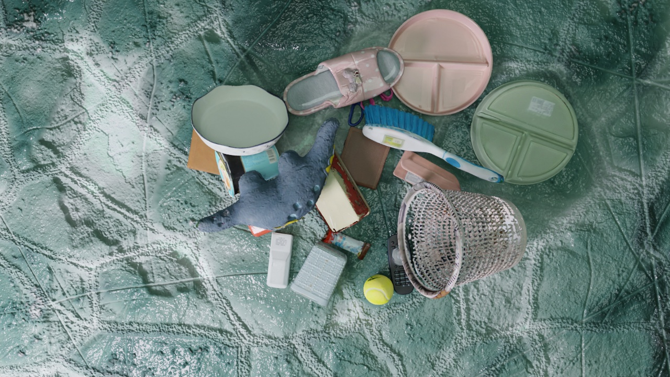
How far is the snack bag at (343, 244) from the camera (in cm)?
107.5
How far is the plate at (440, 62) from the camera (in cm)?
104.7
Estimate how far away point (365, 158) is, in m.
1.049
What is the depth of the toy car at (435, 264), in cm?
105.8
